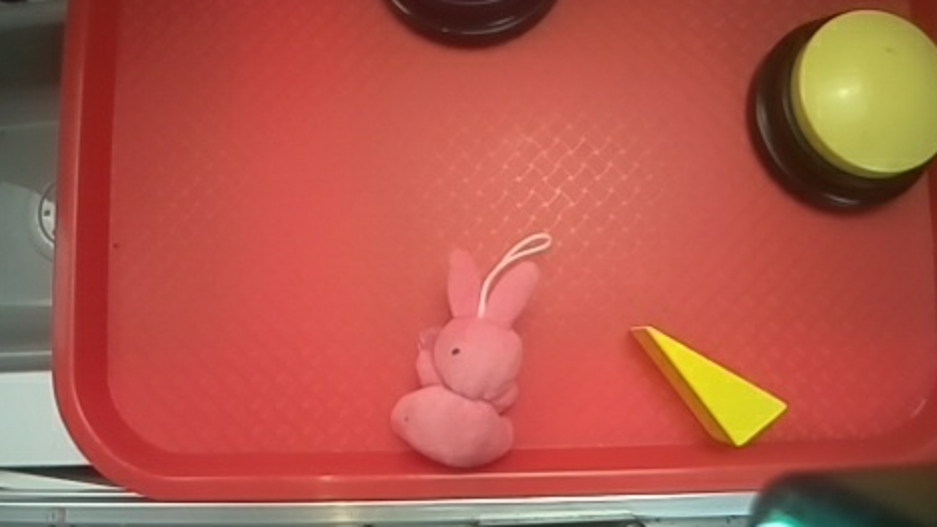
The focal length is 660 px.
Question: If a pointer landed on the yellow button at (873, 85) when it was meant for the pink plush bunny at (449, 419), which direction would correct it, left or right?
A. left B. right
Answer: A

Question: Putting the pink plush bunny at (449, 419) into the spot the yellow button at (873, 85) currently occupies means moving it which way in the image, left or right?
A. right B. left
Answer: A

